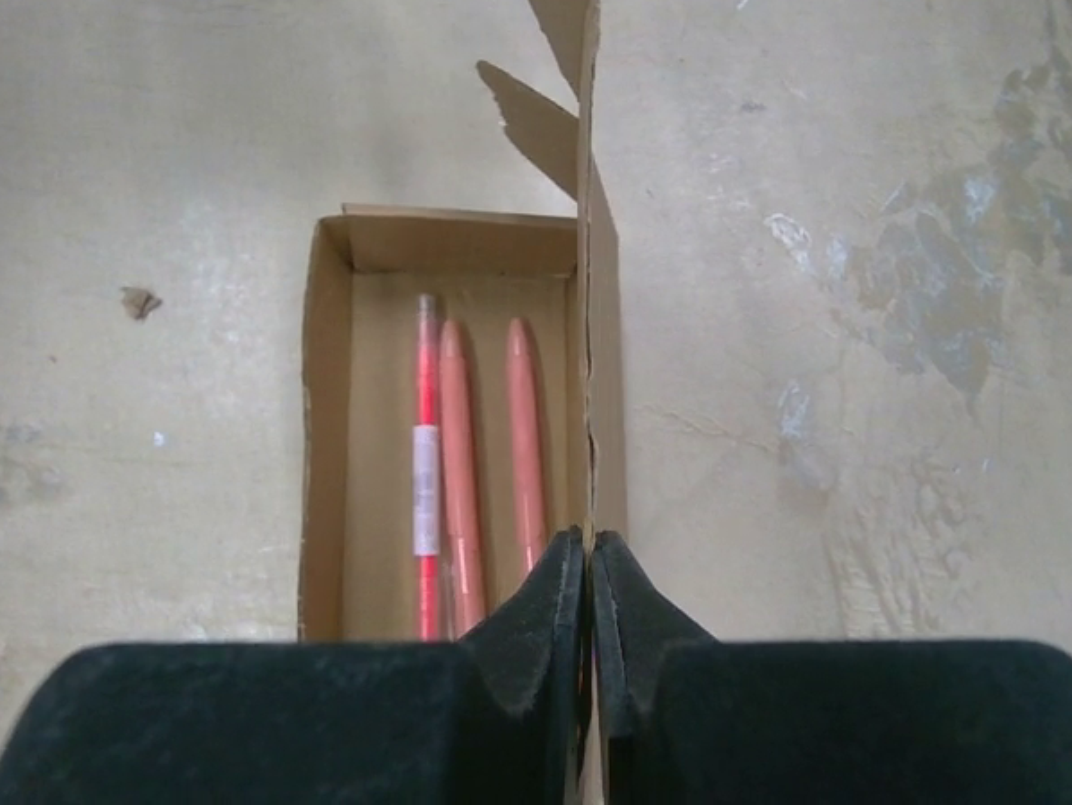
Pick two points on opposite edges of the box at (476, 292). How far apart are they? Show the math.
Real size ~ 12.5 cm
Endpoints: (307, 292), (617, 292)
Apparent size = 617 - 307 = 310 px
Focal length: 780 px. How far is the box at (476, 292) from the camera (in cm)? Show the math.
Distance = focal length * real size / apparent size = 780 * 12.5 / 310 = 31.5 cm
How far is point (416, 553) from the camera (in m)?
0.299
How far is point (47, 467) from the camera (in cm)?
31.1
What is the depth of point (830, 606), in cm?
31.3
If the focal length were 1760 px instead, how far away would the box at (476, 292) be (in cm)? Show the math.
Distance = focal length * real size / apparent size = 1760 * 12.5 / 310 = 71.0 cm
